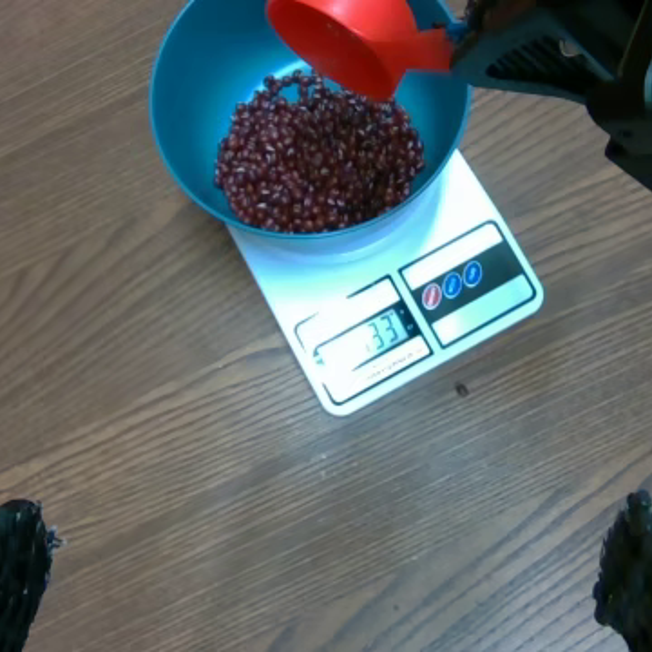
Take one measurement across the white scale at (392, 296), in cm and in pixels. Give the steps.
Real span ≈ 15.2 cm
Edge pixels: (281, 326), (498, 212)
Span in the image = √((498 − 281)² + (326 − 212)²) = 245 px
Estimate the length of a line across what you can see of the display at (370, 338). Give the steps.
Real span ≈ 5.3 cm
Edge pixels: (325, 363), (401, 322)
Span in the image = √((401 − 325)² + (363 − 322)²) = 86 px
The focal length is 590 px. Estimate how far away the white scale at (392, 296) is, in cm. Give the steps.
Distance from the camera = focal length × real span ÷ span in the image = 590 × 15.2 ÷ 245 = 36.6 cm
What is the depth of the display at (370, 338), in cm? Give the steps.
Distance from the camera = focal length × real span ÷ span in the image = 590 × 5.3 ÷ 86 = 36.4 cm
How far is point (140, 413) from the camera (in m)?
0.379
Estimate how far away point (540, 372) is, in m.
0.366
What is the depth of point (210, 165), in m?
0.354
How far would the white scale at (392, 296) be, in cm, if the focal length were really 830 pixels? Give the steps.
Distance from the camera = focal length × real span ÷ span in the image = 830 × 15.2 ÷ 245 = 51.5 cm
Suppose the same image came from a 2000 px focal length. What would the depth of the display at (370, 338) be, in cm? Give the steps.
Distance from the camera = focal length × real span ÷ span in the image = 2000 × 5.3 ÷ 86 = 123.3 cm
